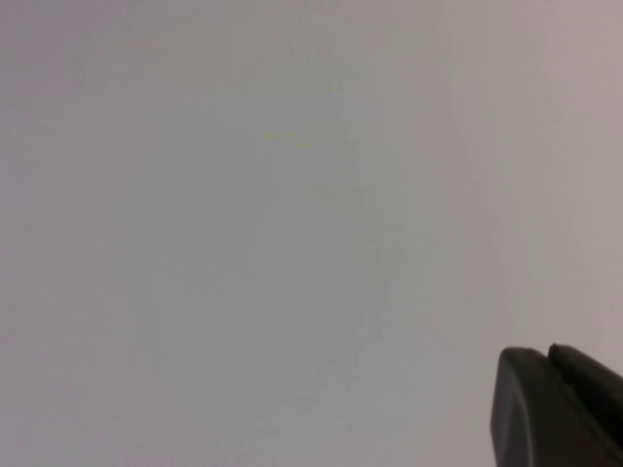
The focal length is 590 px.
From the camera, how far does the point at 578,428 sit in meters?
0.083

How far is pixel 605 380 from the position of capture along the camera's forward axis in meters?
0.098

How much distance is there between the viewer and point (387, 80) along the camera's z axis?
1.285ft

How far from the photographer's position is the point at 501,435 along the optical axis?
0.365 feet

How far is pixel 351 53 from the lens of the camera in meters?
0.390

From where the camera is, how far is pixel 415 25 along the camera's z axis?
15.31 inches

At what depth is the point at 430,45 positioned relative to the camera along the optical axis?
390 millimetres

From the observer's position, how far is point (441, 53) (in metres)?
0.390

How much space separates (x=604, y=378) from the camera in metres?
0.099
